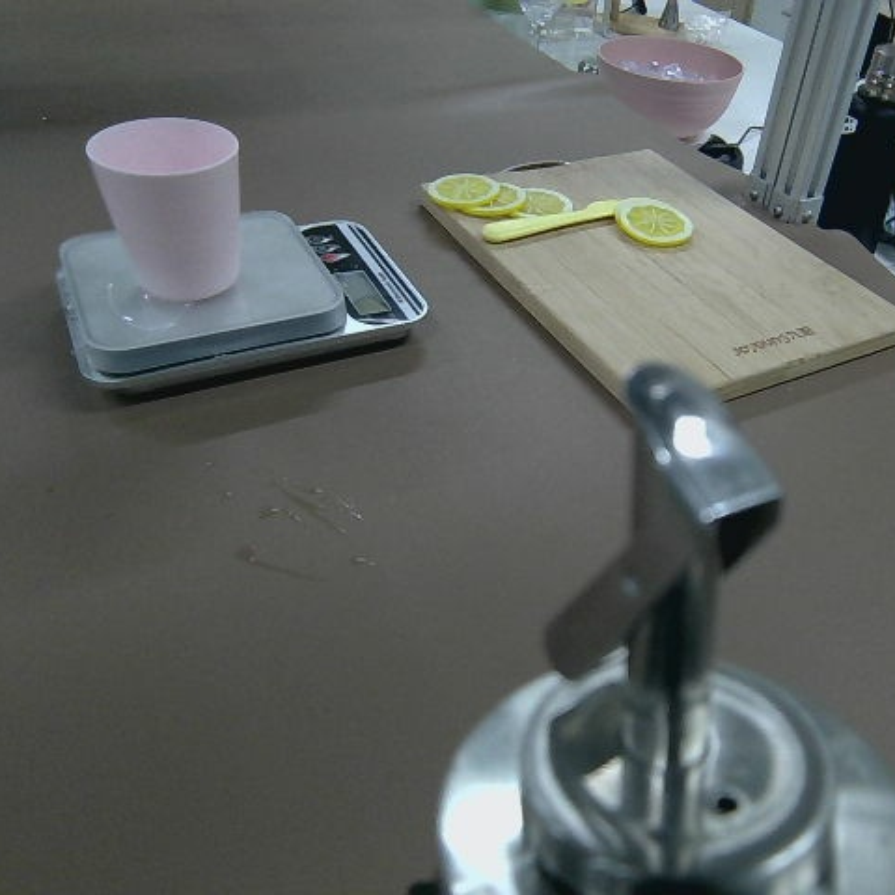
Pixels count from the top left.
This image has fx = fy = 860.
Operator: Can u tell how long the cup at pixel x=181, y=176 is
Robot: 10.3 centimeters
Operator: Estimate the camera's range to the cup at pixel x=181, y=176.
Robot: 44.2 centimeters
